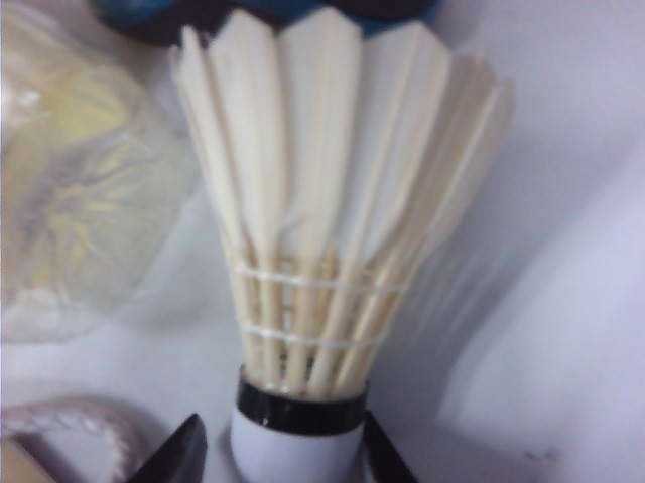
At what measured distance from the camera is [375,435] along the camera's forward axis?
8.7cm

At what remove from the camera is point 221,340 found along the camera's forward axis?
114 mm

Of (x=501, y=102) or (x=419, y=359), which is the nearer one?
(x=501, y=102)

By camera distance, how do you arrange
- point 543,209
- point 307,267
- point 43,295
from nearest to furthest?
1. point 307,267
2. point 43,295
3. point 543,209

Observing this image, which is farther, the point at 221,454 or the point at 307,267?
the point at 221,454

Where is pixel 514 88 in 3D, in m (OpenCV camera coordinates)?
(0.050, -0.041, 0.123)

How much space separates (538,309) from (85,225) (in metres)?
0.103

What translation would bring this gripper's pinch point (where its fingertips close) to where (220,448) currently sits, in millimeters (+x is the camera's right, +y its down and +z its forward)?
(-16, 12, 12)

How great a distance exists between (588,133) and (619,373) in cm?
6.0

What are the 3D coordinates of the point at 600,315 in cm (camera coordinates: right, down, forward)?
(6.4, 1.8, 10.8)

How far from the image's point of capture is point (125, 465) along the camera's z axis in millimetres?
104

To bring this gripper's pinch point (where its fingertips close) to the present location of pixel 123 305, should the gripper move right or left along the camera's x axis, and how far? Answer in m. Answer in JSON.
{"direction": "left", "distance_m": 0.043}

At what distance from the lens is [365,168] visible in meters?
0.068

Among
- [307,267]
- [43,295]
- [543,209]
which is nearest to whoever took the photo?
[307,267]

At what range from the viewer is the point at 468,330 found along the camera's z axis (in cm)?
11.0

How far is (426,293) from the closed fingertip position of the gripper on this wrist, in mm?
44

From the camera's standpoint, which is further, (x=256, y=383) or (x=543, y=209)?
(x=543, y=209)

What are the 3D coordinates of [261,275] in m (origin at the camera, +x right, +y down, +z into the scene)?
(-0.011, 0.006, 0.076)

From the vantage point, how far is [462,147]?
0.076 m

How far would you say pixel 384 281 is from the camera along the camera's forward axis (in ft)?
0.252

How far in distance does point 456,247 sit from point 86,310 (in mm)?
93

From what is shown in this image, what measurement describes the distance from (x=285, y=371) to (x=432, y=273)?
49 mm

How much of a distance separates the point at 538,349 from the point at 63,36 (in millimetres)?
157

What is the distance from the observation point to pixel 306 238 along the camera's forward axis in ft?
0.236

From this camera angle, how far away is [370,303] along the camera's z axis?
0.078m

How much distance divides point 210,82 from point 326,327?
0.043m

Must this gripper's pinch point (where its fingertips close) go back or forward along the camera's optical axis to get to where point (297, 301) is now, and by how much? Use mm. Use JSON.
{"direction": "back", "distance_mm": 20}
